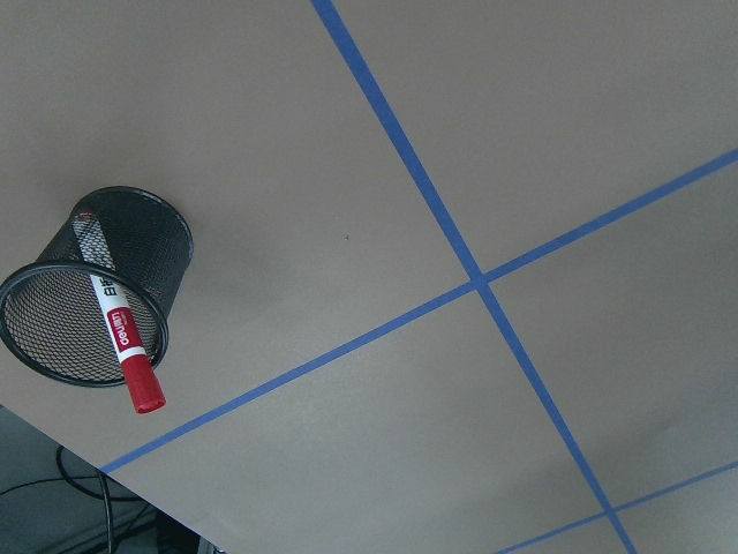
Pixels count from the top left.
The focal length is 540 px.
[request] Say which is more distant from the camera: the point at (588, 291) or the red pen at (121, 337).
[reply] point at (588, 291)
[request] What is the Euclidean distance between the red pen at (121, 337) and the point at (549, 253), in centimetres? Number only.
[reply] 30.9
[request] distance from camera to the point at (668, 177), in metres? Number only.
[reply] 0.388
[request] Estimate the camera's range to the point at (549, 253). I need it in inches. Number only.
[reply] 16.5
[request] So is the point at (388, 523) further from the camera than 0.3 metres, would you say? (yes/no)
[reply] Yes.
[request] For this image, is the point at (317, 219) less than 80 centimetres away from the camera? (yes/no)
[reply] Yes.
